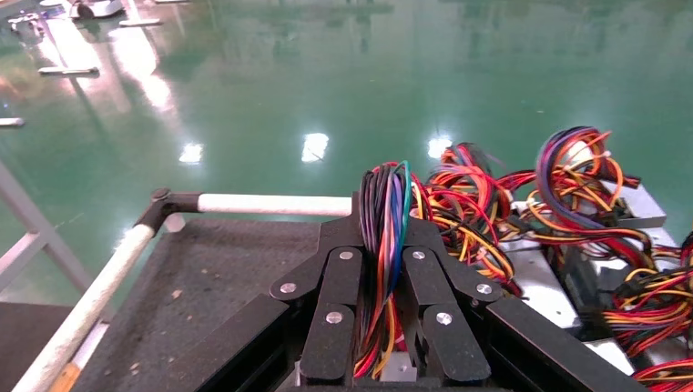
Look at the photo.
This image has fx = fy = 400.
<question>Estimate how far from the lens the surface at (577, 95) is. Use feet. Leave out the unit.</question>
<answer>7.2</answer>
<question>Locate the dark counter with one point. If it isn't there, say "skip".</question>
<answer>(204, 279)</answer>
